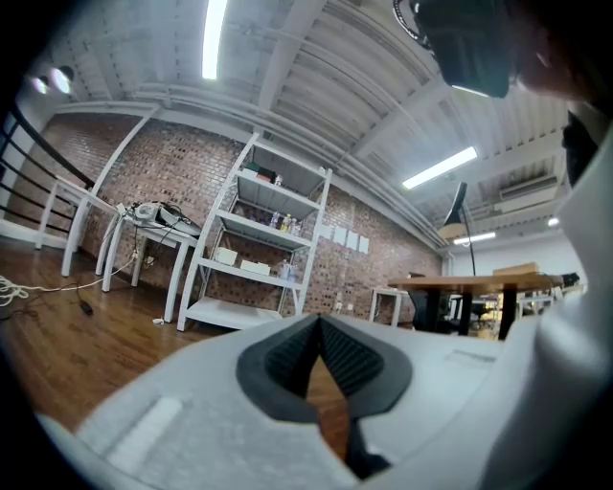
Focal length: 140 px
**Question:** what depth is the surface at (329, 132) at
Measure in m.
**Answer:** Depth: 1.92 m.

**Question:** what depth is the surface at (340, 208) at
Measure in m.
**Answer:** Depth: 2.29 m.

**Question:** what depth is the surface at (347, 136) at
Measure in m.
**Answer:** Depth: 1.91 m.

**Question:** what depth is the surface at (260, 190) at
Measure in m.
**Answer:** Depth: 1.38 m.

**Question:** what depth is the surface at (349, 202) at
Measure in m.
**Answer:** Depth: 2.39 m.

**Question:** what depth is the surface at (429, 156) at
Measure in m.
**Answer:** Depth: 1.70 m.

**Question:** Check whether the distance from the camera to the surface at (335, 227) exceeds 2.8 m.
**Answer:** Nope

